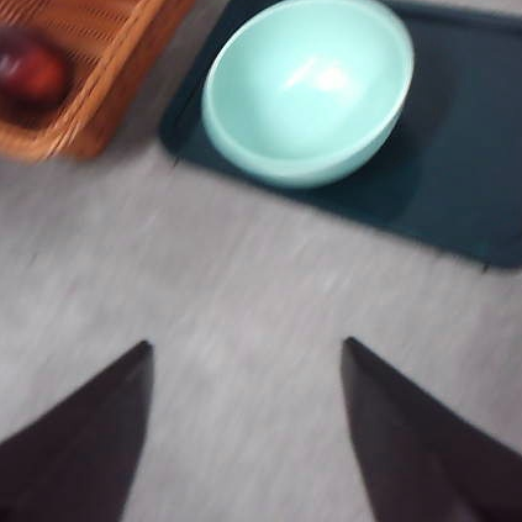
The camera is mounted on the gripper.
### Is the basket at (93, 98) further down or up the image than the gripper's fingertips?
Up.

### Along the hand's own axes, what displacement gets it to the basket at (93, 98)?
3.9 inches left, 0.7 inches up, 10.5 inches forward.

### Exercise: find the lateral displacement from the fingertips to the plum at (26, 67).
6.2 inches left.

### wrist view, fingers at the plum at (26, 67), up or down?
Up.

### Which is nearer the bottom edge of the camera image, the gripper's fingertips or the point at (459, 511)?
The point at (459, 511).

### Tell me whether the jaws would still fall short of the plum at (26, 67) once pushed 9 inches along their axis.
Yes.

